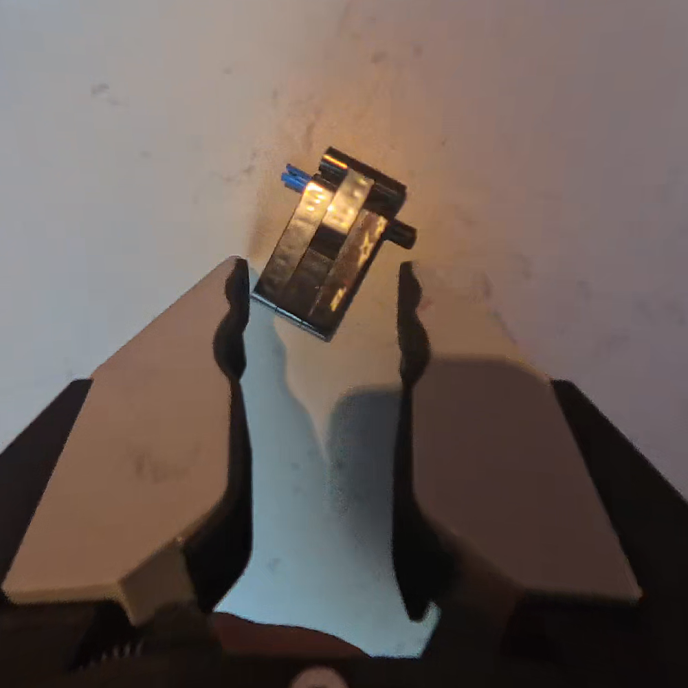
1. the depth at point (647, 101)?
approximately 14.9 cm
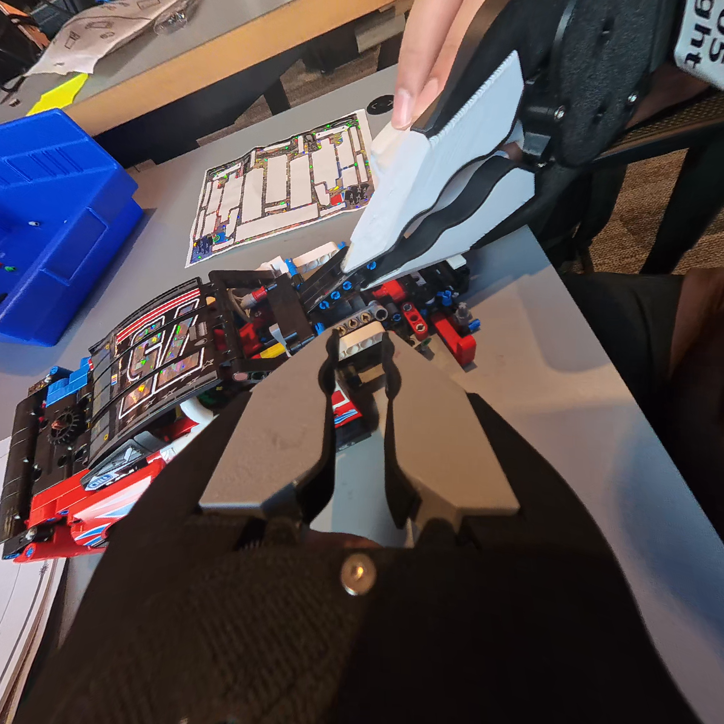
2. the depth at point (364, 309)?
approximately 16.7 cm
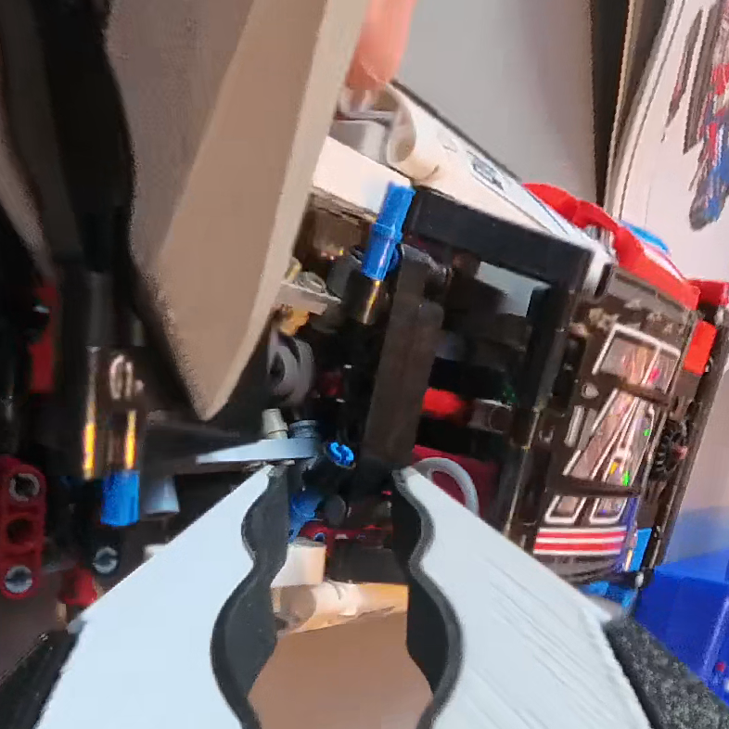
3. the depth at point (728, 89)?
approximately 32.5 cm
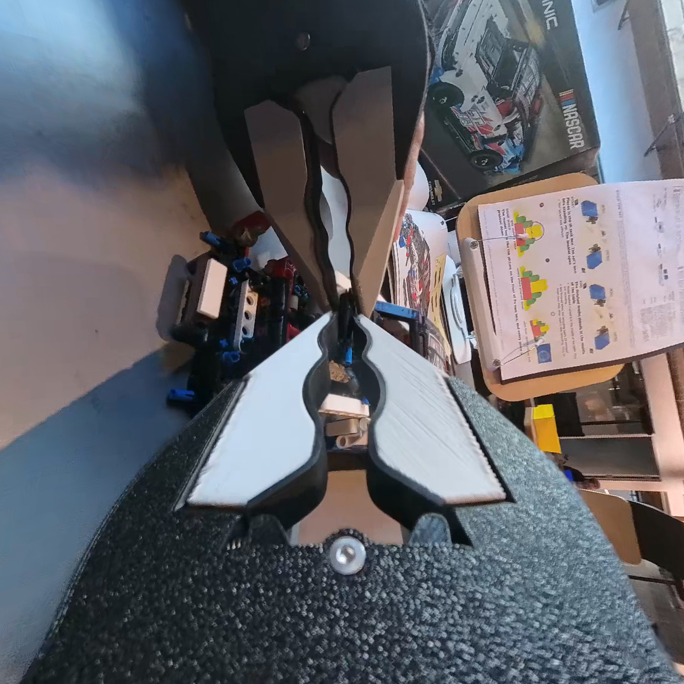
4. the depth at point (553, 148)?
approximately 50.7 cm
